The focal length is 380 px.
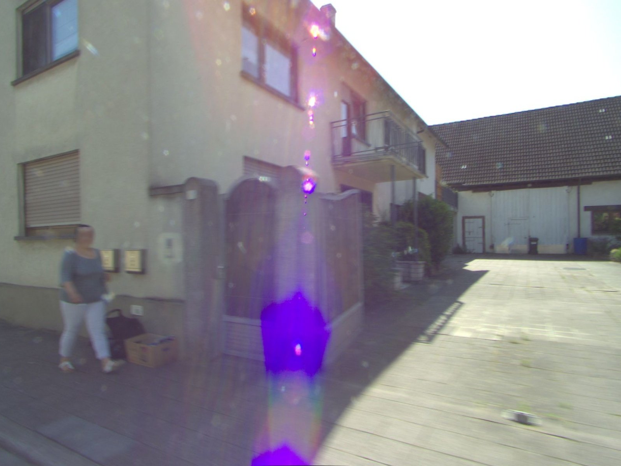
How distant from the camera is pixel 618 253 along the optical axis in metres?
16.9

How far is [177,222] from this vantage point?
463 cm

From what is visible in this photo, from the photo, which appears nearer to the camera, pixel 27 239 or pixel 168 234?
pixel 168 234

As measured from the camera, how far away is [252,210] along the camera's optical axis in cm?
432

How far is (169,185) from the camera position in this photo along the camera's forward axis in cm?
517

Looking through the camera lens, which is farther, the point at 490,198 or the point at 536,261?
the point at 490,198

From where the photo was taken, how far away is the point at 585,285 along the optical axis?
10.8 metres

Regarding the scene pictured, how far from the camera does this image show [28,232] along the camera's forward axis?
669cm

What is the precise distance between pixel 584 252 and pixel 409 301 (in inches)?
691

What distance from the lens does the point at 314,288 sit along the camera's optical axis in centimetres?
385

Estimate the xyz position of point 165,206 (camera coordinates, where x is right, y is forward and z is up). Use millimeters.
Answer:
(-1821, 4742, 324)

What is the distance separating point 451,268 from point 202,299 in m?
12.9

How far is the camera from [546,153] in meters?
23.1

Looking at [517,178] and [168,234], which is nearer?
[168,234]

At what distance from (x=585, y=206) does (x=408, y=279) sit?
16.0 m

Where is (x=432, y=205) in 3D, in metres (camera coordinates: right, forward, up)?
(4.08, 12.95, 0.88)

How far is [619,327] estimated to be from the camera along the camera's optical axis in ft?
19.0

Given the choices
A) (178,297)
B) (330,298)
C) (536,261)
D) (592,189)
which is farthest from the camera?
(592,189)

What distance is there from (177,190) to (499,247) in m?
22.6

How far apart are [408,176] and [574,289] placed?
197 inches

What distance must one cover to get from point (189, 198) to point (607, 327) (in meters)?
6.30

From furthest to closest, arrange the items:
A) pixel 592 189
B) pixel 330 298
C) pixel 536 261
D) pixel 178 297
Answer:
pixel 592 189
pixel 536 261
pixel 178 297
pixel 330 298

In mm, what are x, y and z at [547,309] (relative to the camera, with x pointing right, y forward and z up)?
(4436, 7261, -1382)
